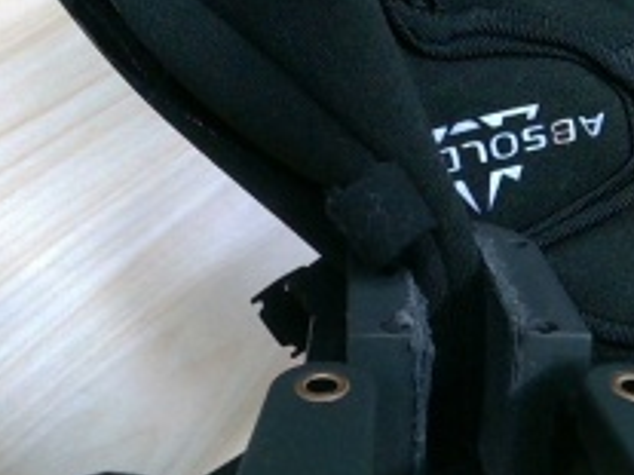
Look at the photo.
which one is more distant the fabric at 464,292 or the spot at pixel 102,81 spot at pixel 102,81
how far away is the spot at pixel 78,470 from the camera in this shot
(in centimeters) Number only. 23.1
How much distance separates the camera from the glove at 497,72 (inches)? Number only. 3.7
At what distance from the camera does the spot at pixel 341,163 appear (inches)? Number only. 3.5
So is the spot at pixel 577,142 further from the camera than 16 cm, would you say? Nope.
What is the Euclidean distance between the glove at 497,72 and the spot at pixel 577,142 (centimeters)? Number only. 1.6
